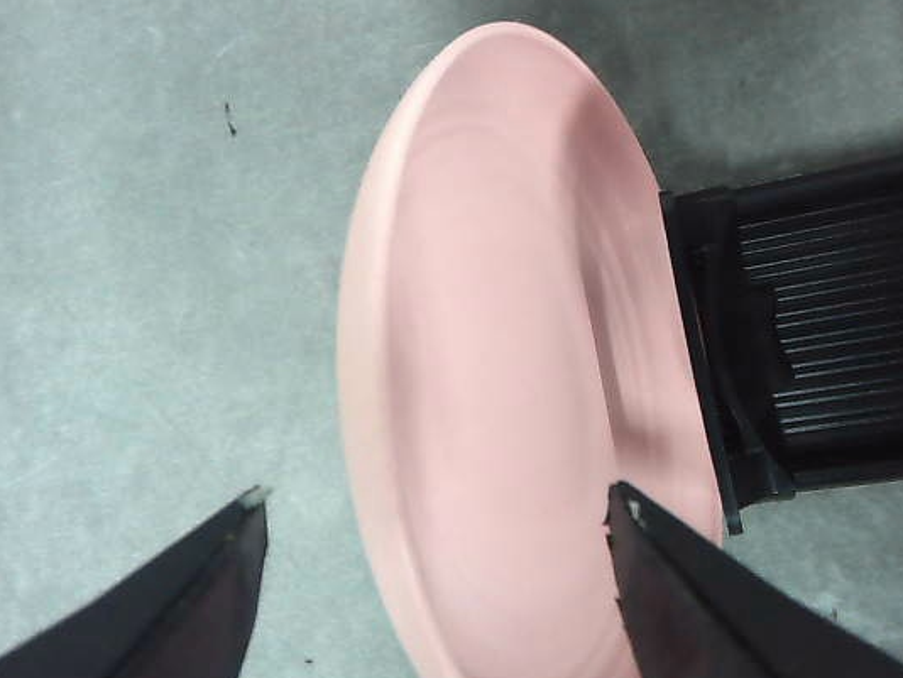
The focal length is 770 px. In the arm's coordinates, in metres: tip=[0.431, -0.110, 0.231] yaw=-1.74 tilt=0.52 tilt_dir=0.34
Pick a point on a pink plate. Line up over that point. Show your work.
Pink plate: pixel (503, 376)
Spot straight below the gripper: (540, 459)
Error right in the image ≈ -0.008 m
Error up in the image ≈ 0.024 m
Image right, in the arm's axes = (cos(yaw), sin(yaw)) = (cos(-1.74), sin(-1.74)) = (-0.168, -0.986)
Image up, in the arm's axes = (-sin(yaw), cos(yaw)) = (0.986, -0.168)
Move = error right × image right + error up × image up = -0.008 × (-0.168, -0.986) + 0.024 × (0.986, -0.168) = (0.025, 0.004) m
Goal = tip + move = (0.431, -0.110) + (0.025, 0.004) = (0.456, -0.106) m
Distance to move = √(0.025² + 0.004²) = 0.025 m
Already lined up (within 0.02 m)? 0.025 ≥ 0.02, so no
